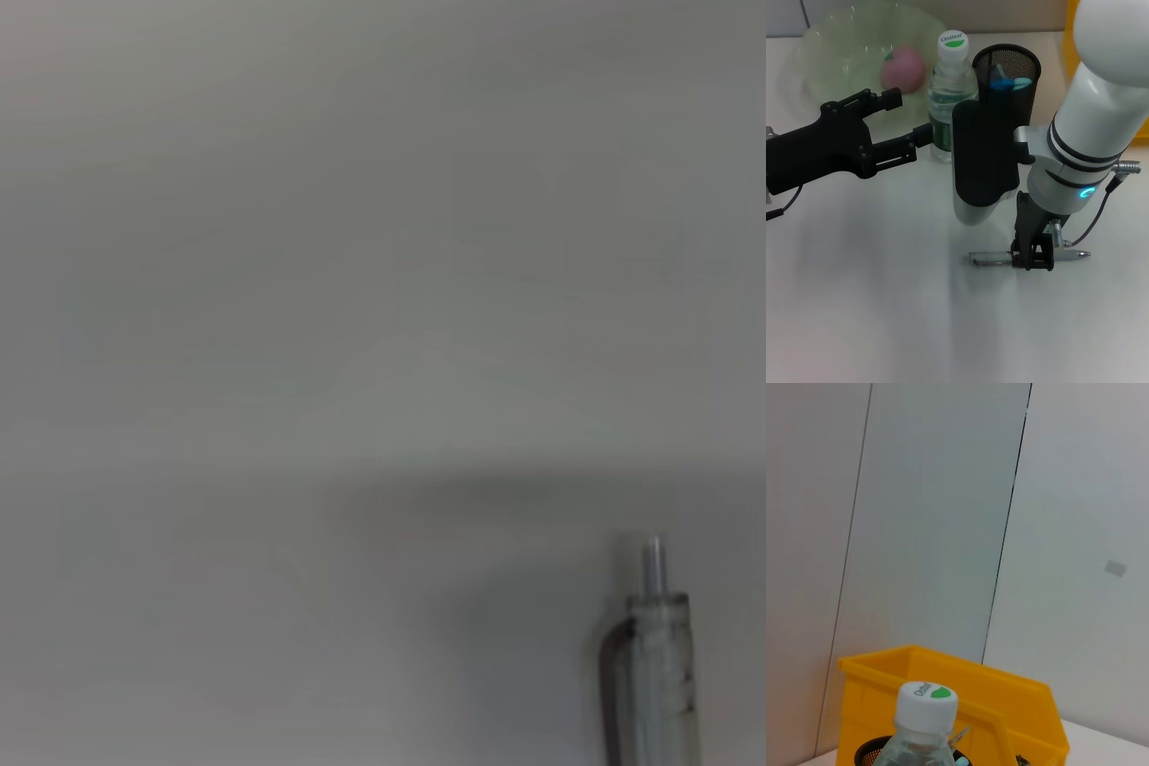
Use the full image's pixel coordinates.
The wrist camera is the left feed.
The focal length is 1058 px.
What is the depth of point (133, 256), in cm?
19.3
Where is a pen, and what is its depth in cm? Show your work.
Pixel: (654, 694)
Edges: (602, 691), (694, 684)
Size in pixels = √((694 - 602)² + (691 - 684)²) = 92 px
Real size ≈ 1.6 cm
Distance from the camera = focal length · real size / size in pixels = 1058 · 1.6 / 92 = 18.4 cm
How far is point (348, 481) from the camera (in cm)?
18.9
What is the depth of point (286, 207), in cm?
19.5
